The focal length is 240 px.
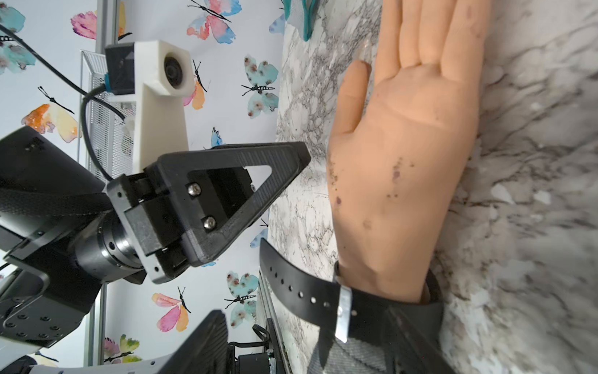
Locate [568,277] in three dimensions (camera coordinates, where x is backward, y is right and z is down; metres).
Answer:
(-0.080, 0.087, 0.027)

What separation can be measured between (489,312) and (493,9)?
12.2 centimetres

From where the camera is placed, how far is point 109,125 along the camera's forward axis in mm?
560

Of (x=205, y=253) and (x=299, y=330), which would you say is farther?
(x=299, y=330)

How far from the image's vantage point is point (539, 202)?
0.09 meters

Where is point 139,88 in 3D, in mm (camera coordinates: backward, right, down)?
(-155, -102, -58)

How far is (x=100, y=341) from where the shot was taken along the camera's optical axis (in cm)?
59.9

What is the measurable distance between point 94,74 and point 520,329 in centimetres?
64.1

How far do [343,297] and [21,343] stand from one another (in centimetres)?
25.4

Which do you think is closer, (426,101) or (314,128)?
(426,101)

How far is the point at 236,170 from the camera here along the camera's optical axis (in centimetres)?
17.1

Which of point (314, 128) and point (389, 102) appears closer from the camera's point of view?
point (389, 102)

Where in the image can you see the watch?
(298, 290)

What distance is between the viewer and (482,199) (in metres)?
0.11

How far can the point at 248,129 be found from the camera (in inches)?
26.62

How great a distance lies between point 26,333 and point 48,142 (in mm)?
137

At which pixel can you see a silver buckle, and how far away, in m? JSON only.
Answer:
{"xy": [342, 310], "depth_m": 0.108}

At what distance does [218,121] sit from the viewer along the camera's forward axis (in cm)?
65.4

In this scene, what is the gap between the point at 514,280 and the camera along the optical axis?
0.09 metres
